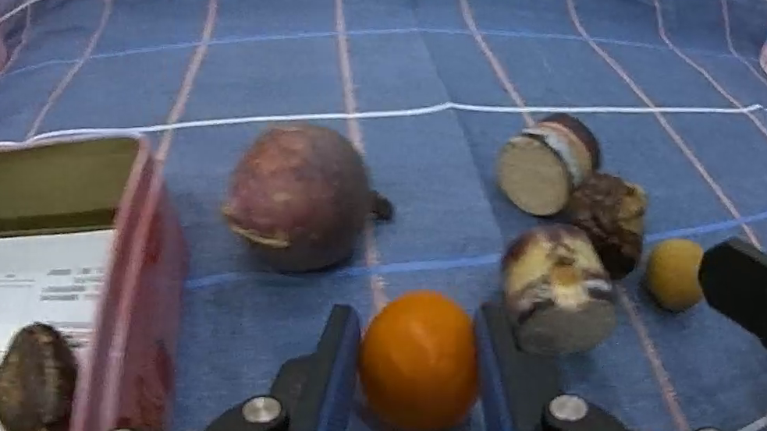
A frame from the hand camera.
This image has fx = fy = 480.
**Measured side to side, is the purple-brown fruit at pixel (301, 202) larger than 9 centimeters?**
No

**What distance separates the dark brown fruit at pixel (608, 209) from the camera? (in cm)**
15.7

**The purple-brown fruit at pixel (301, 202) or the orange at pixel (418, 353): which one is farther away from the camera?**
purple-brown fruit

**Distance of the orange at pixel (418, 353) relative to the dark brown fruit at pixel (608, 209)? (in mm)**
88

